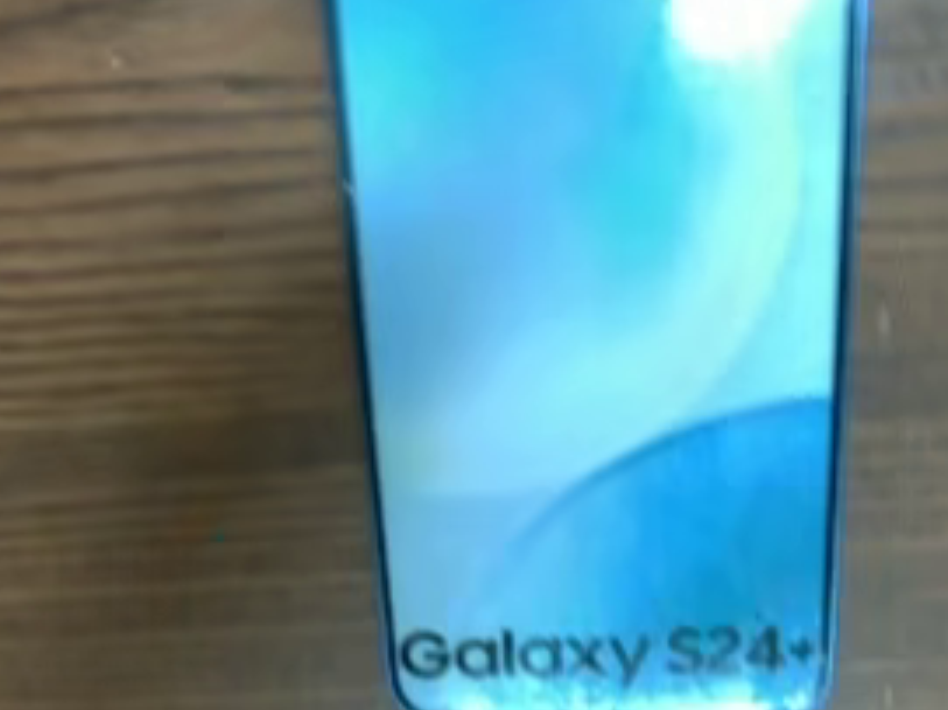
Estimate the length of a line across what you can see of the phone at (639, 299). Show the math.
Actual size ~ 7.4 cm
Edges: (358, 299), (848, 299)
Size in the image = 848 - 358 = 490 px
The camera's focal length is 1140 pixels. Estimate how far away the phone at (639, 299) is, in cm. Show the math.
Depth = focal length * actual size / size in the image = 1140 * 7.4 / 490 = 17.2 cm
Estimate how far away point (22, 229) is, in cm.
18.6
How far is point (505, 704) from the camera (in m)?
0.20
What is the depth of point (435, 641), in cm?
19.5
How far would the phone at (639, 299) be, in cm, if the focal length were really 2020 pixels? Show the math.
Depth = focal length * actual size / size in the image = 2020 * 7.4 / 490 = 30.5 cm
